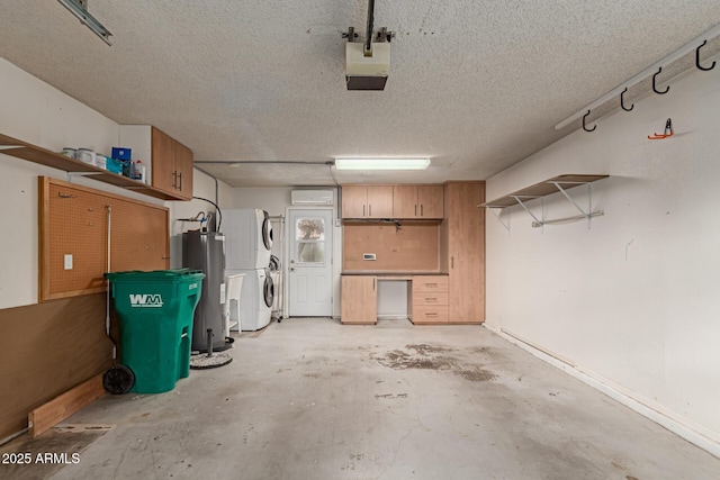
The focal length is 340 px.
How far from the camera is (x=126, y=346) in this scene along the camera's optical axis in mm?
2982

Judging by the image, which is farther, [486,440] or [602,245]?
[602,245]

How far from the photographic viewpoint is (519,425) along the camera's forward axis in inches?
97.3

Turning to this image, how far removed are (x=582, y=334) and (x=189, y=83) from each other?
414cm

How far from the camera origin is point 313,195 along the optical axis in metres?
6.43

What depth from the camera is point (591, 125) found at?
10.8 ft

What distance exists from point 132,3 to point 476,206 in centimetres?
532

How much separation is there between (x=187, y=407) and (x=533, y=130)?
413cm

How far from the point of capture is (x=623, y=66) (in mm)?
2322

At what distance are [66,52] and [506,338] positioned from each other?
5.50 meters

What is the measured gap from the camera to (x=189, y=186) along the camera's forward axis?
166 inches

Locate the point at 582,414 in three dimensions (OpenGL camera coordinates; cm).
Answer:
(172, -135, -265)

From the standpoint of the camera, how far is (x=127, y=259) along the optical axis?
3.40 meters

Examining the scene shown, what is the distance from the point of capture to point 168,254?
416 cm

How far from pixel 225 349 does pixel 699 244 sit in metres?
4.71

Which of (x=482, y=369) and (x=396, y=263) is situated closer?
(x=482, y=369)

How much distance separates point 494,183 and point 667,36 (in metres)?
3.69

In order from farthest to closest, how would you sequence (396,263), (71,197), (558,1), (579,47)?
(396,263) > (71,197) > (579,47) > (558,1)

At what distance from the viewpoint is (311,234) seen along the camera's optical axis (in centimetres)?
659

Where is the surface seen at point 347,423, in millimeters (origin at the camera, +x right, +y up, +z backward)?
(-95, -1344, -2512)

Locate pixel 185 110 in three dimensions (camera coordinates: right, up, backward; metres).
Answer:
(-1.57, 1.16, -3.07)

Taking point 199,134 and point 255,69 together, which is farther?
point 199,134

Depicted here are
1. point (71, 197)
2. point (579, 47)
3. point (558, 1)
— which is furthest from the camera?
point (71, 197)
